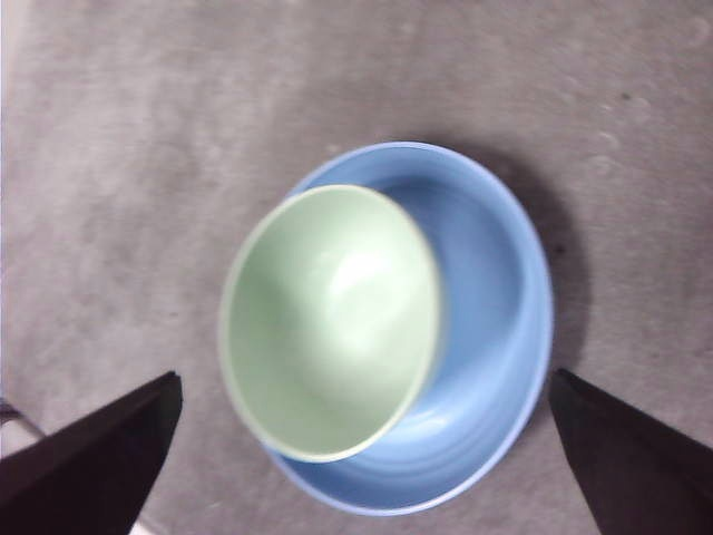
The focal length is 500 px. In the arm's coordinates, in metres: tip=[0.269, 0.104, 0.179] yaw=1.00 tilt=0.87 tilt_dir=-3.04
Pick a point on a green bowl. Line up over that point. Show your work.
Green bowl: pixel (330, 307)
Going straight down, the gripper lands at: (538, 398)
Offset right in the image ≈ -0.129 m
Offset up in the image ≈ 0.056 m
Image right, in the arm's axes = (cos(yaw), sin(yaw)) = (cos(1.00), sin(1.00)) = (0.540, 0.841)
Image up, in the arm's axes = (-sin(yaw), cos(yaw)) = (-0.841, 0.540)
Move = offset right × image right + offset up × image up = -0.129 × (0.540, 0.841) + 0.056 × (-0.841, 0.540) = (-0.117, -0.078) m
Goal = tip + move = (0.269, 0.104) + (-0.117, -0.078) = (0.152, 0.026) m
Length of the move = √((-0.117)² + (-0.078)²) = 0.141 m
Lined up already (within 0.02 m)? 0.141 ≥ 0.02, so no
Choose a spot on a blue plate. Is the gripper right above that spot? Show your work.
Blue plate: pixel (471, 415)
Going straight down, the gripper lands at: (538, 398)
Offset right in the image ≈ -0.041 m
Offset up in the image ≈ -0.008 m
Image right, in the arm's axes = (cos(yaw), sin(yaw)) = (cos(1.00), sin(1.00)) = (0.540, 0.841)
Image up, in the arm's axes = (-sin(yaw), cos(yaw)) = (-0.841, 0.540)
Move = offset right × image right + offset up × image up = -0.041 × (0.540, 0.841) + (-0.008) × (-0.841, 0.540) = (-0.015, -0.039) m
Goal = tip + move = (0.269, 0.104) + (-0.015, -0.039) = (0.254, 0.065) m
Length of the move = √((-0.015)² + (-0.039)²) = 0.042 m
Lined up (within 0.02 m)? 0.042 ≥ 0.02, so no
